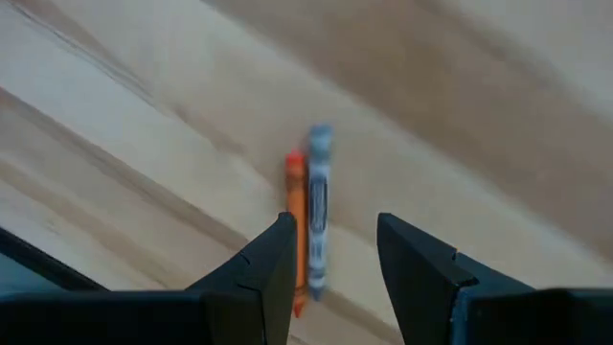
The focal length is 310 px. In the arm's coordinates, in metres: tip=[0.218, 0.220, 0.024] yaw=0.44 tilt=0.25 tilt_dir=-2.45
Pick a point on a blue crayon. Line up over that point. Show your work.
Blue crayon: pixel (320, 138)
Going straight down, the gripper lands at: (354, 184)
Gap right in the picture: about -0.014 m
Gap up in the picture: about 0.021 m
Picture right, in the arm's axes = (cos(yaw), sin(yaw)) = (cos(0.44), sin(0.44)) = (0.905, 0.426)
Picture up, in the arm's axes = (-sin(yaw), cos(yaw)) = (-0.426, 0.905)
Move = gap right * picture right + gap up * picture up = -0.014 * (0.905, 0.426) + 0.021 * (-0.426, 0.905) = (-0.022, 0.013) m
Goal = tip + move = (0.218, 0.220) + (-0.022, 0.013) = (0.196, 0.233) m
Distance to move = sqrt((-0.022)^2 + 0.013^2) = 0.026 m
Lined up already (within 0.02 m)? 0.026 >= 0.02, so no
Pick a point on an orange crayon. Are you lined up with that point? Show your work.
Orange crayon: pixel (294, 158)
Going straight down, the gripper lands at: (354, 184)
Gap right in the picture: about -0.027 m
Gap up in the picture: about 0.011 m
Picture right, in the arm's axes = (cos(yaw), sin(yaw)) = (cos(0.44), sin(0.44)) = (0.905, 0.426)
Picture up, in the arm's axes = (-sin(yaw), cos(yaw)) = (-0.426, 0.905)
Move = gap right * picture right + gap up * picture up = -0.027 * (0.905, 0.426) + 0.011 * (-0.426, 0.905) = (-0.029, -0.002) m
Goal = tip + move = (0.218, 0.220) + (-0.029, -0.002) = (0.189, 0.218) m
Distance to move = sqrt((-0.029)^2 + (-0.002)^2) = 0.029 m
Lined up (within 0.02 m)? 0.029 >= 0.02, so no
